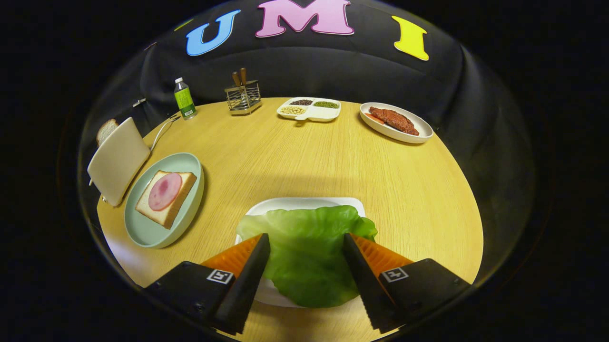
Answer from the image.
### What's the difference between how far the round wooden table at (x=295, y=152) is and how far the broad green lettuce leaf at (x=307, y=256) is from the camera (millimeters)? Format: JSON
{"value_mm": 145}

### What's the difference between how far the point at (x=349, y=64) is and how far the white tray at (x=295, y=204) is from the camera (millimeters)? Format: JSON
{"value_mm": 231}

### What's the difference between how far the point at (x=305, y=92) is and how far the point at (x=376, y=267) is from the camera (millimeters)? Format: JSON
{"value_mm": 457}

